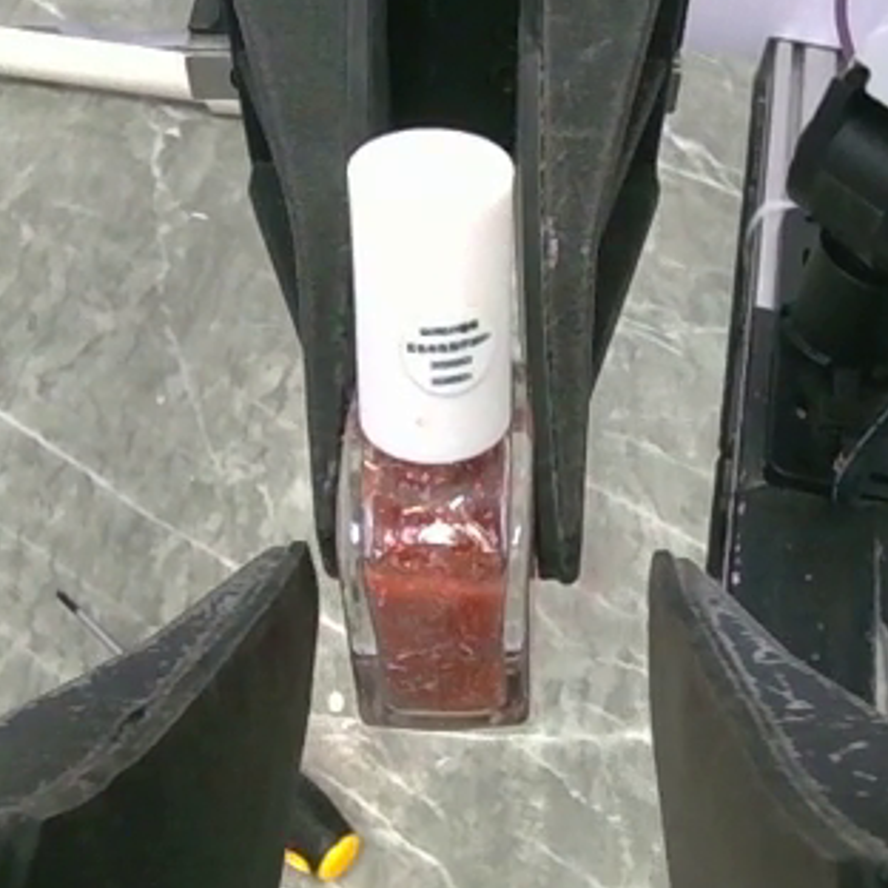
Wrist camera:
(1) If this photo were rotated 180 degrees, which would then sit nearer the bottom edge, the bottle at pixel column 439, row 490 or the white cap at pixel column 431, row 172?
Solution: The white cap
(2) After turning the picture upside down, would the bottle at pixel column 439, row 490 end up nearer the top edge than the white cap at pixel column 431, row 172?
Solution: Yes
